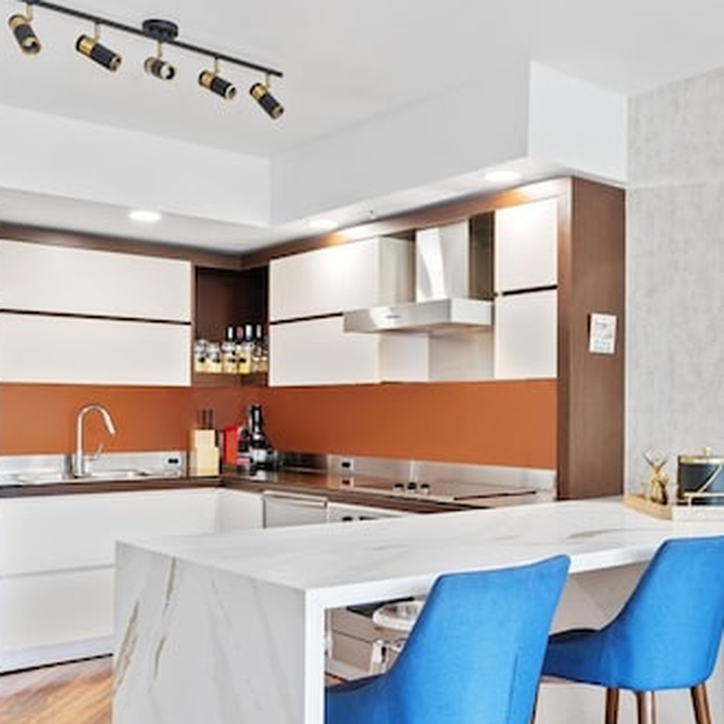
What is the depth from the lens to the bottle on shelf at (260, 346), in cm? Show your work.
Edge pixels: (261, 324), (261, 373)
Actual span parallel to the image plane ≈ 29.7 cm
Span in the image = 373 − 324 = 49 px
Focal length ≈ 950 px
Depth = focal length × actual span ÷ span in the image = 950 × 29.7 ÷ 49 = 575.8 cm
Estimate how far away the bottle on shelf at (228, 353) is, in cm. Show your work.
Edge pixels: (227, 326), (230, 374)
Actual span parallel to the image plane ≈ 29.2 cm
Span in the image = √((230 − 227)² + (374 − 326)²) = 48 px
Depth = focal length × actual span ÷ span in the image = 950 × 29.2 ÷ 48 = 577.9 cm
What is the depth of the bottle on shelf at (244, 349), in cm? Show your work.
Edge pixels: (243, 325), (247, 374)
Actual span parallel to the image plane ≈ 30.0 cm
Span in the image = √((247 − 243)² + (374 − 325)²) = 49 px
Depth = focal length × actual span ÷ span in the image = 950 × 30.0 ÷ 49 = 581.6 cm
